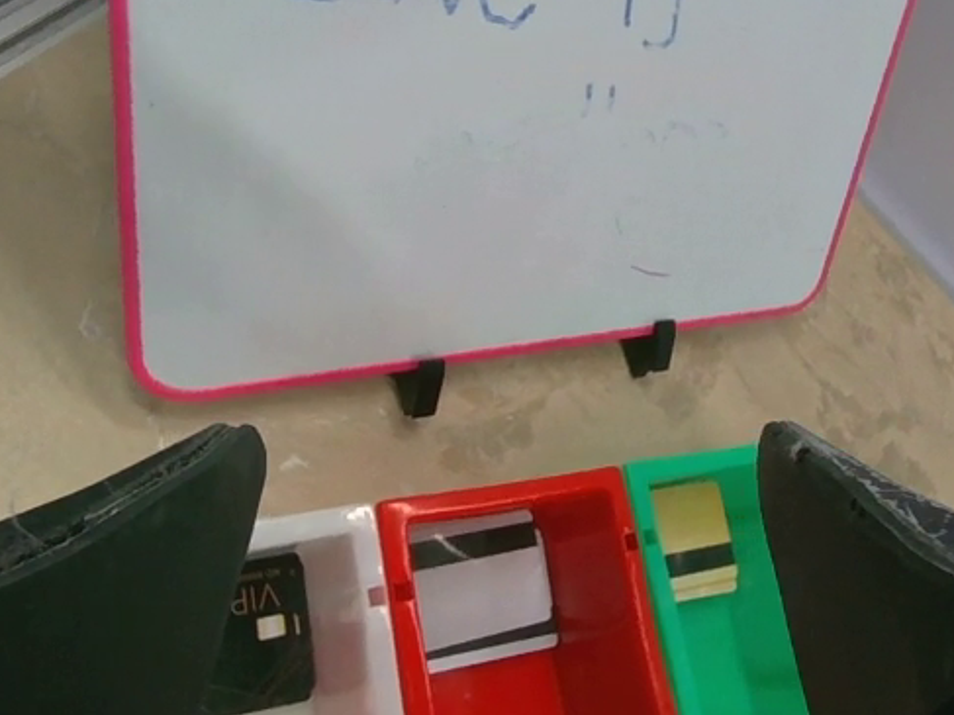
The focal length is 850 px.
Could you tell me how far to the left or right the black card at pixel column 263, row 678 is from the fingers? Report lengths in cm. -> left: 11.2 centimeters
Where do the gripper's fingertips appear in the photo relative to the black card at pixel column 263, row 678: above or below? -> above
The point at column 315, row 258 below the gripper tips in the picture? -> no
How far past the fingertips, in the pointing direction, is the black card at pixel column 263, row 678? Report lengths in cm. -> 3.8 centimeters
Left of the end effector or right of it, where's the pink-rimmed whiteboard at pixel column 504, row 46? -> left
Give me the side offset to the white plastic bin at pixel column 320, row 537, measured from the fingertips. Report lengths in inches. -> left: 3.1 inches
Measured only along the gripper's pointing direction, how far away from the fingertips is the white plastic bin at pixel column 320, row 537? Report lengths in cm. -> 6.6 centimeters
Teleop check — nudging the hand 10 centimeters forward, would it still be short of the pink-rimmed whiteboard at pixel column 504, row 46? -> yes
